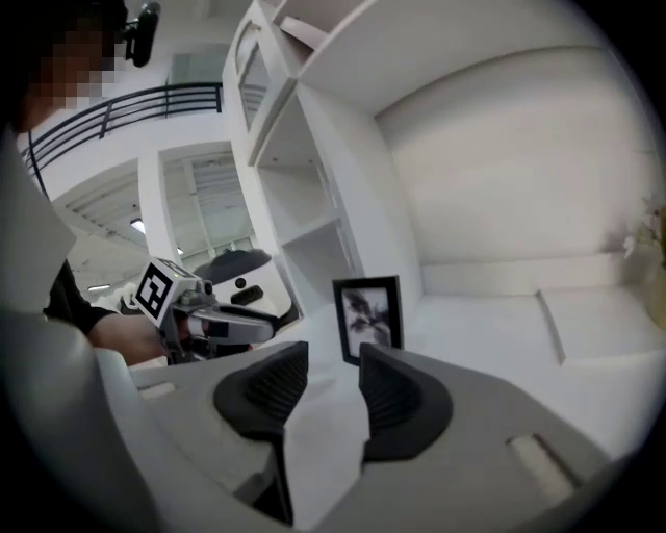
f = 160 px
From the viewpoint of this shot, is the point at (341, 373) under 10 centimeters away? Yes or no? no
